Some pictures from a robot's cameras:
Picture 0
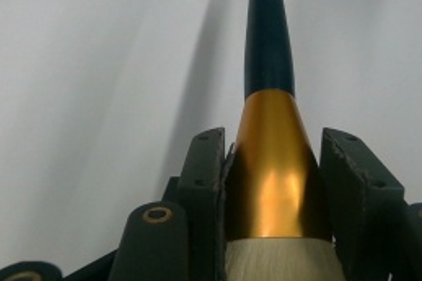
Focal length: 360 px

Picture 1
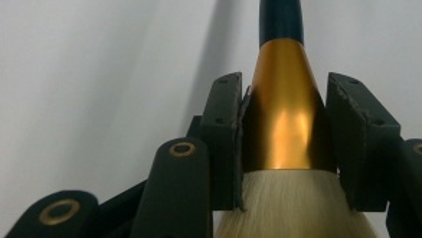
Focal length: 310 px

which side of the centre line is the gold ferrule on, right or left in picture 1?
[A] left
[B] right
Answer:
B
